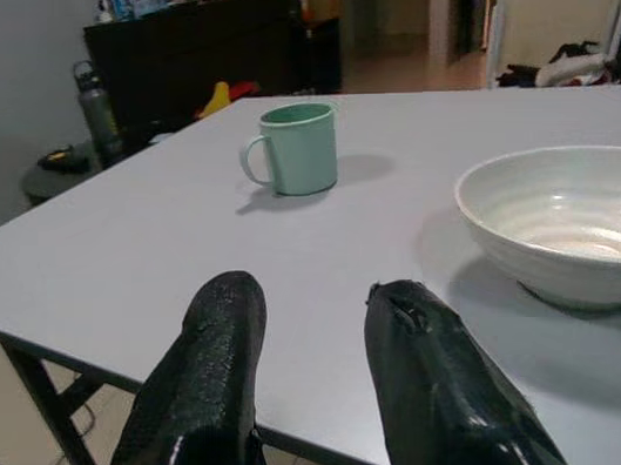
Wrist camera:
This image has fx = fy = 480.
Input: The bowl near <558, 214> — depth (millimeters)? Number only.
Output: 336
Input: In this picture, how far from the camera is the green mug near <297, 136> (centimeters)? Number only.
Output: 46
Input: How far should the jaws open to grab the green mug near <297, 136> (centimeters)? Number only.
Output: 10
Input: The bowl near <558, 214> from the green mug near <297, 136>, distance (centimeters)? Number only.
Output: 24
